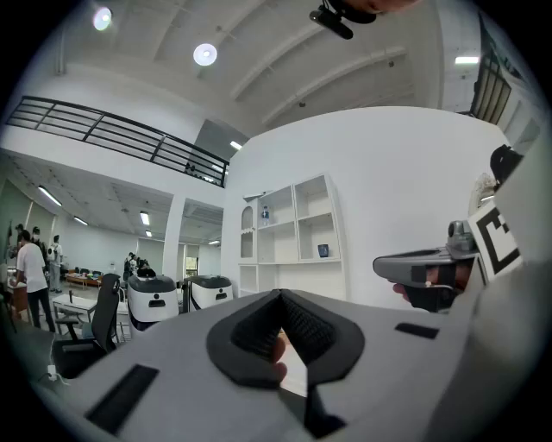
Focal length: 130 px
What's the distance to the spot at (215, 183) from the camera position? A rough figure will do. 2.6 m
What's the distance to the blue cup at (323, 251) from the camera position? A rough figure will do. 0.9 m
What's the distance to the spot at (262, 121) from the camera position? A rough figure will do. 4.0 m
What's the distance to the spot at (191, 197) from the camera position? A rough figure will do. 2.1 m
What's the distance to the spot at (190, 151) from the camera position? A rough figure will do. 2.4 m
